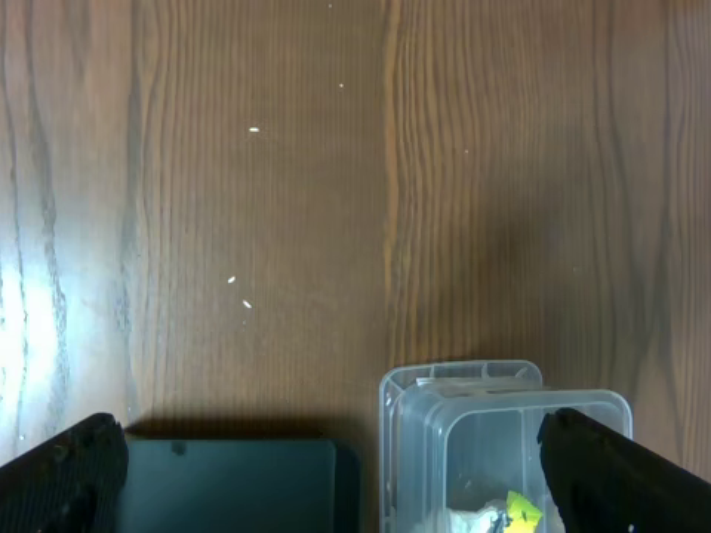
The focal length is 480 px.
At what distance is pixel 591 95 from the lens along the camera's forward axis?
44.5cm

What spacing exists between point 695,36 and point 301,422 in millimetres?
514

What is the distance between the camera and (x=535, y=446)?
1.342 ft

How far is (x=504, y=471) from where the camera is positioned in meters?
0.404

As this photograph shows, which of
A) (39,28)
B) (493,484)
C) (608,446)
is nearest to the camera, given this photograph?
(608,446)

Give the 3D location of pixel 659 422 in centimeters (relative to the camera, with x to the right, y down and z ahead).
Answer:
(28.0, 14.4, 45.3)

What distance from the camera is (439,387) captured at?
369 mm

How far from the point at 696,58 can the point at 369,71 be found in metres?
0.331

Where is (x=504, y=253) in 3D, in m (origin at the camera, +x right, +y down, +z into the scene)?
(0.126, -0.011, 0.416)

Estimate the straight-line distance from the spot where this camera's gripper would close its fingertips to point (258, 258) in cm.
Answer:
27.8

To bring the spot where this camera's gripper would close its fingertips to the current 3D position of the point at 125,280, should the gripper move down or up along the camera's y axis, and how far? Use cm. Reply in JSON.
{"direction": "up", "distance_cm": 2.4}

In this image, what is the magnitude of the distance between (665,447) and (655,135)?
29.0 cm

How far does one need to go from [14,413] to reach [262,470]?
0.176 meters

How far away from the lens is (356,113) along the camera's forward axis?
0.385m

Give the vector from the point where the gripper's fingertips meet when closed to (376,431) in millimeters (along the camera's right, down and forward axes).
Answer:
(23, 97, 287)

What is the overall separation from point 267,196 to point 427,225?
0.433ft

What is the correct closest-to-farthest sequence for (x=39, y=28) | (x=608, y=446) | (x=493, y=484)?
(x=608, y=446), (x=39, y=28), (x=493, y=484)

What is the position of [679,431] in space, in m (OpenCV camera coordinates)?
(0.300, 0.154, 0.458)

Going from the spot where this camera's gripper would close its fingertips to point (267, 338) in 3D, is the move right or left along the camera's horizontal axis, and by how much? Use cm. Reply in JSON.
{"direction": "left", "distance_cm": 6.1}

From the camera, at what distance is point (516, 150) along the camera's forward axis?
423 millimetres

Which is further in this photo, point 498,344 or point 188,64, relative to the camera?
point 498,344

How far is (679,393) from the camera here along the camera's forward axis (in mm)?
459

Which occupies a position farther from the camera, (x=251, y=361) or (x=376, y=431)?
(x=376, y=431)

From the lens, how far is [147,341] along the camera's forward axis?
0.338 metres

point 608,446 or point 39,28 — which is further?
point 39,28

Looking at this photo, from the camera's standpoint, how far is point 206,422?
13.70 inches

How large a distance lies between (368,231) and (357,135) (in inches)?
3.05
